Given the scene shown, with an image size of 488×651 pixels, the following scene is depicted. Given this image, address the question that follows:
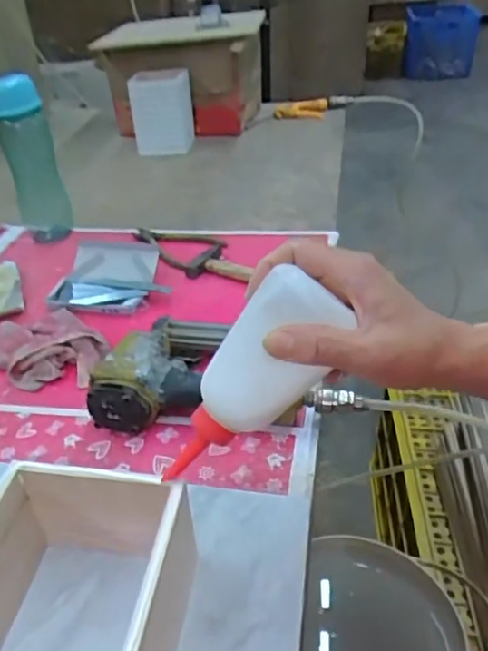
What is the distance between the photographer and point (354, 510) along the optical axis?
1.274m

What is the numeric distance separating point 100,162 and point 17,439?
1005 millimetres

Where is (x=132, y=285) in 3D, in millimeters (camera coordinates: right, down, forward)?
(-150, -53, 747)

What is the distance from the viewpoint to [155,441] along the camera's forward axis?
0.523 meters

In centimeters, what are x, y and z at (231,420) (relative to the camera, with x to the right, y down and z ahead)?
(-0.8, 5.8, 34.0)

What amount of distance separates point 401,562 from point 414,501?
169mm

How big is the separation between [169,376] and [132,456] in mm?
82

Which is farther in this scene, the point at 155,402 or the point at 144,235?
the point at 144,235

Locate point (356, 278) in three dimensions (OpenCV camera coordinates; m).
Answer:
(0.067, -0.028, 0.336)

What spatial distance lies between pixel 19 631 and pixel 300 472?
248mm

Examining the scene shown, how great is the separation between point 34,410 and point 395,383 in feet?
1.302

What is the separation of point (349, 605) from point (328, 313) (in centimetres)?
60.9

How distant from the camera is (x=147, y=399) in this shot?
1.669ft

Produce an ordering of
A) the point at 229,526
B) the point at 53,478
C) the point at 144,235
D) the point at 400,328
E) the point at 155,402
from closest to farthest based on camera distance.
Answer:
1. the point at 400,328
2. the point at 53,478
3. the point at 229,526
4. the point at 155,402
5. the point at 144,235

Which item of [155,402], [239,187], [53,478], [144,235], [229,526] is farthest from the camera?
[239,187]

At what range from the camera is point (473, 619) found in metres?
0.751

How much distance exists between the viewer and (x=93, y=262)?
30.22 inches

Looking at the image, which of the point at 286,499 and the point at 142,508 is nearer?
the point at 142,508

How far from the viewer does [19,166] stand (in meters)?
0.858

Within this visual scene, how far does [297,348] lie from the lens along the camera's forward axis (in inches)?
12.43

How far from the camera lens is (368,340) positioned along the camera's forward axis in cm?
31.8

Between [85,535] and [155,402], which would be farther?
[155,402]

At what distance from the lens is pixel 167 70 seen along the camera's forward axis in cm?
118.4
